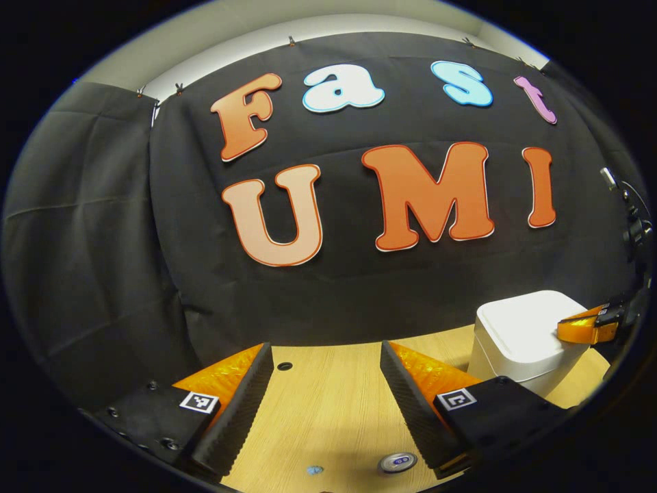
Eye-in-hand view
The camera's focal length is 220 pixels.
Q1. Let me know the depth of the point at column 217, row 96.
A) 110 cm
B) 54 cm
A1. B) 54 cm

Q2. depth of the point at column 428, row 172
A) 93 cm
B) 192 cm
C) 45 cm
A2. C) 45 cm

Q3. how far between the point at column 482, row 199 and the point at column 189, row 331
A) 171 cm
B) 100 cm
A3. B) 100 cm

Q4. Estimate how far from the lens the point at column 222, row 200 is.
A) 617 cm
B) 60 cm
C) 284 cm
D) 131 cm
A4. B) 60 cm

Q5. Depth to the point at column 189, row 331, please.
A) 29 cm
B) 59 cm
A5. B) 59 cm

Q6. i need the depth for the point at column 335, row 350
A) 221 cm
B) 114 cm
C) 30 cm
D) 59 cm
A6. D) 59 cm

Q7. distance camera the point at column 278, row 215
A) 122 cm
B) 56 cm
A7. B) 56 cm

